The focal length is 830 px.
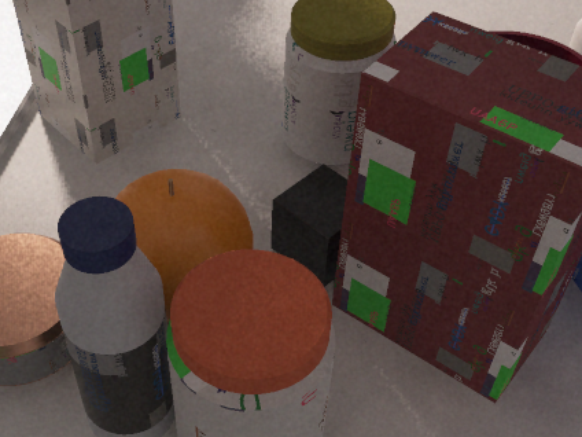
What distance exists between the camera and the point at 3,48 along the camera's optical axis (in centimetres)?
60.9

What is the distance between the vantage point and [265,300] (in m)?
0.34

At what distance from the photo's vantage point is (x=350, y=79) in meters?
0.49

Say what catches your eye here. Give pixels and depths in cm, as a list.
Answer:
- jar (250, 370): 31.5 cm
- box (475, 194): 35.6 cm

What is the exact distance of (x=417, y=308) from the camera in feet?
1.39

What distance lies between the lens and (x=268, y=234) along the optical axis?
505 millimetres

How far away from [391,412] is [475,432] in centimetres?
4.1

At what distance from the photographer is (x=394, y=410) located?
16.80 inches

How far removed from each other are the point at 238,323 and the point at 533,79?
156 mm

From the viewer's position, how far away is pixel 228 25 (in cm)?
65.7

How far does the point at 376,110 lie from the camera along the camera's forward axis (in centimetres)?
36.1

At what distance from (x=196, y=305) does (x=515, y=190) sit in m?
0.14

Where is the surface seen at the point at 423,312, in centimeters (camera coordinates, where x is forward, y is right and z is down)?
(42.4, 6.5, 4.7)

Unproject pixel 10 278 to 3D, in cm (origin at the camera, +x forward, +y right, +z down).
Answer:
(42.8, -15.0, 3.2)
